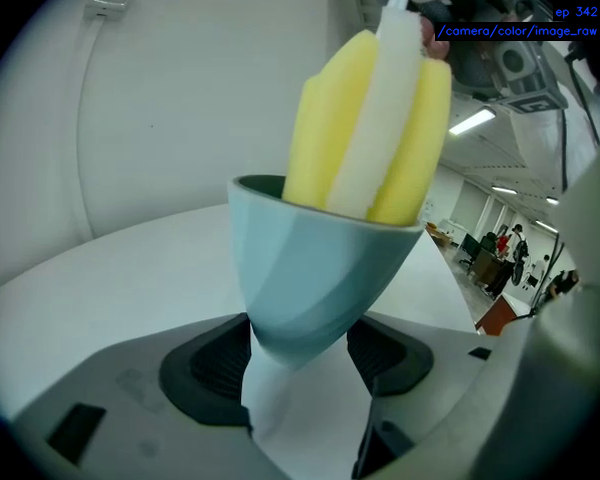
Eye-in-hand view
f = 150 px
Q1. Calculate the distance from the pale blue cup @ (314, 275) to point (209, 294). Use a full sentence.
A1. The real-world distance between the pale blue cup @ (314, 275) and point (209, 294) is approximately 144 mm.

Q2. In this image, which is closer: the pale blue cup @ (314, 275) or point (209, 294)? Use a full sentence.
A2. Between the pale blue cup @ (314, 275) and point (209, 294), the one closer to the camera is the pale blue cup @ (314, 275).

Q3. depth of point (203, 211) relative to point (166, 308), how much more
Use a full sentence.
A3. The additional distance from the camera to point (203, 211), beyond point (166, 308), is 221 mm.

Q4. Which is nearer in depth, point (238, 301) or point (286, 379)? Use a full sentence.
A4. From the camera's viewpoint, the closer of point (238, 301) and point (286, 379) is point (286, 379).

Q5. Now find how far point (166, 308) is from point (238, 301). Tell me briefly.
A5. The distance separating point (238, 301) and point (166, 308) is roughly 73 mm.

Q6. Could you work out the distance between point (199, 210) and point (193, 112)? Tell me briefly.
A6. From point (199, 210) to point (193, 112) it is 252 mm.

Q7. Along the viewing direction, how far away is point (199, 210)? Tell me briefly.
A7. The depth at point (199, 210) is 334 mm.

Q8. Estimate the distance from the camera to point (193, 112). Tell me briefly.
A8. The distance from the camera to point (193, 112) is 259 mm.

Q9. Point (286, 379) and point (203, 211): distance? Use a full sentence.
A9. Measured in 3D, the distance from point (286, 379) to point (203, 211) is 374 mm.

